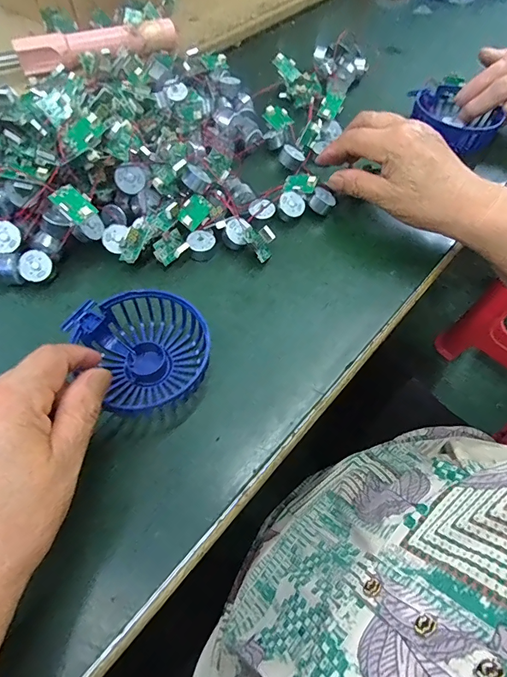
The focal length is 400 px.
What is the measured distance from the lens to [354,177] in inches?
13.29

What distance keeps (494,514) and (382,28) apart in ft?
2.074

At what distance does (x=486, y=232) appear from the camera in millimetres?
308

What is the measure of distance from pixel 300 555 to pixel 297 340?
190 millimetres

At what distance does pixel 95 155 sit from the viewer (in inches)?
12.12

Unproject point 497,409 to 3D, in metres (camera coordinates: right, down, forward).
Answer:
(0.605, 0.176, 0.994)

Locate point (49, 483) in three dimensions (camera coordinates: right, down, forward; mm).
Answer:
(-95, 67, 188)

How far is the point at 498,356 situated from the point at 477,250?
774mm

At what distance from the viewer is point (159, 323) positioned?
308 millimetres

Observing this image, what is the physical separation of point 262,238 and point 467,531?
0.845 feet

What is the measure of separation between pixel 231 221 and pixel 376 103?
1.038 ft

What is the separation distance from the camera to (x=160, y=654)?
43.9 cm

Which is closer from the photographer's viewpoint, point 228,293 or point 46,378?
point 46,378

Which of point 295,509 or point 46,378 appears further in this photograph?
point 295,509

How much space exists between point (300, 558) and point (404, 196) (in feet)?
1.015

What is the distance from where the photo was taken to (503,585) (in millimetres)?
214

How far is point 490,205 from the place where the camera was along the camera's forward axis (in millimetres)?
307

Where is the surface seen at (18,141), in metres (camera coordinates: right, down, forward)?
(-0.182, -0.152, 0.317)

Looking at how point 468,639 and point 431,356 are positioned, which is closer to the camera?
point 468,639

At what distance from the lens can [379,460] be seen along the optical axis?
1.372 feet

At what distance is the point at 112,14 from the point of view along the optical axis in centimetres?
46.7

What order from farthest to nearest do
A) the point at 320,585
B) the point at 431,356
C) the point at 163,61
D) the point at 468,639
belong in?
the point at 431,356 → the point at 163,61 → the point at 320,585 → the point at 468,639

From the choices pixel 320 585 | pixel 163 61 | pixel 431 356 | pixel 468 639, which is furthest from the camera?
pixel 431 356
